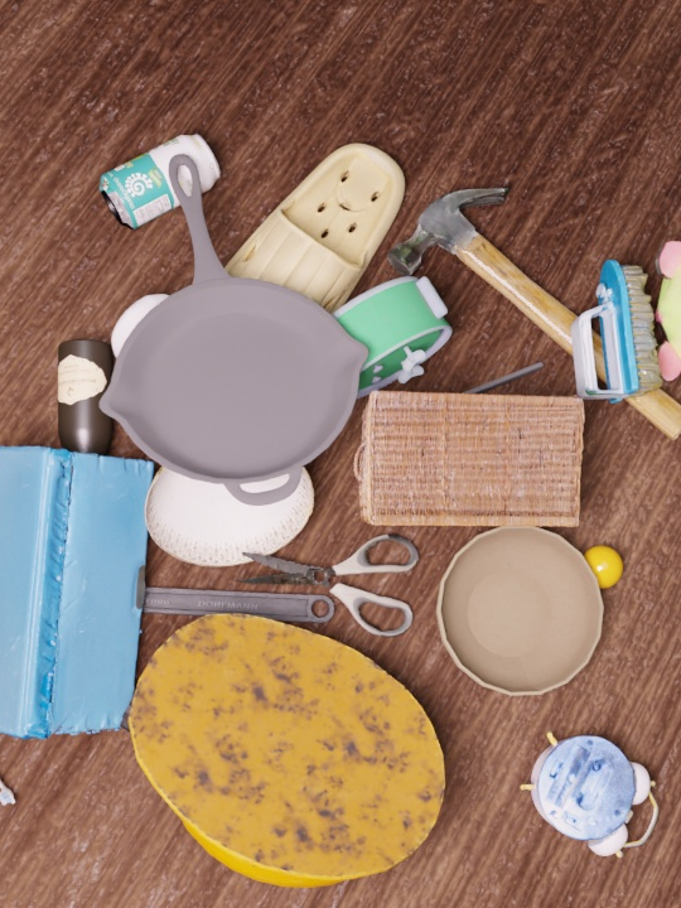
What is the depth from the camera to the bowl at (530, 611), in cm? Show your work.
Edges: (519, 527), (519, 695)
Actual size across the line of sight ≈ 15.3 cm
Size in the image = 695 − 527 = 168 px
Focal length ≈ 1160 px
Distance from the camera = focal length × actual size ÷ size in the image = 1160 × 15.3 ÷ 168 = 105.6 cm
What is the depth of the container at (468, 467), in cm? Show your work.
Edges: (354, 460), (582, 463)
Actual size across the line of sight ≈ 20.3 cm
Size in the image = √((582 − 354)² + (463 − 460)²) = 228 px
Distance from the camera = focal length × actual size ÷ size in the image = 1160 × 20.3 ÷ 228 = 103.3 cm
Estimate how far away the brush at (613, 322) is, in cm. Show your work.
Edges: (603, 264), (621, 400)
Actual size across the line of sight ≈ 13.0 cm
Size in the image = √((621 − 603)² + (400 − 264)²) = 137 px
Distance from the camera = focal length × actual size ÷ size in the image = 1160 × 13.0 ÷ 137 = 110.1 cm
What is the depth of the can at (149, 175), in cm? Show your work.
Edges: (108, 207), (213, 152)
Actual size across the line of sight ≈ 10.9 cm
Size in the image = √((213 − 108)² + (207 − 152)²) = 119 px
Distance from the camera = focal length × actual size ÷ size in the image = 1160 × 10.9 ÷ 119 = 106.3 cm
